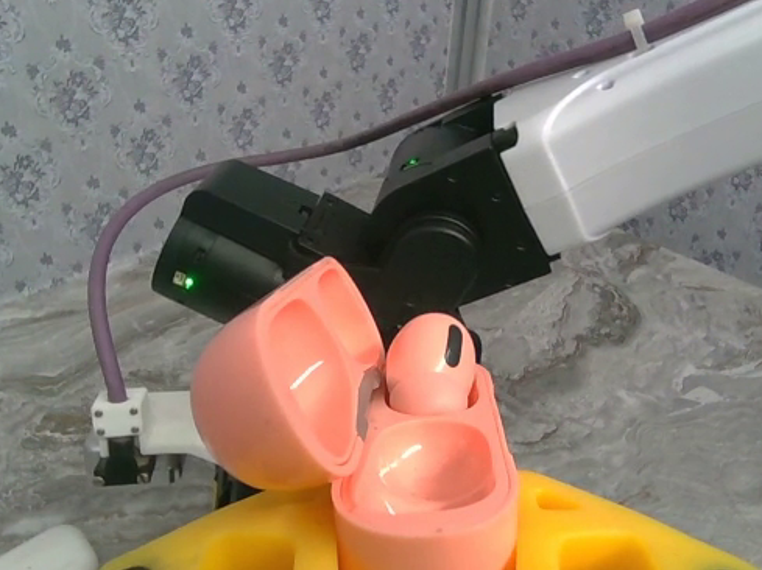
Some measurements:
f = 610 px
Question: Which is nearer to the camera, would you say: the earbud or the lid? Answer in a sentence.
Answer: Of the earbud and the lid, the camera is closer to the lid.

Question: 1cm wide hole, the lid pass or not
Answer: No

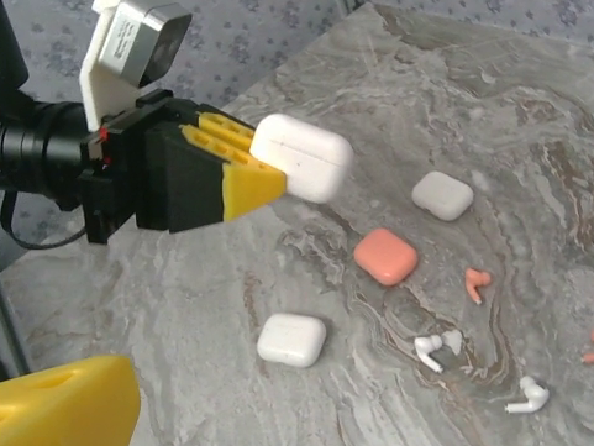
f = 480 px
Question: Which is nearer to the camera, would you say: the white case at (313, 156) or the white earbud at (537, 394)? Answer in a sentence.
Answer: Of the white case at (313, 156) and the white earbud at (537, 394), the camera is closer to the white case.

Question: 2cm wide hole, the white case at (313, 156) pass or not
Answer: No

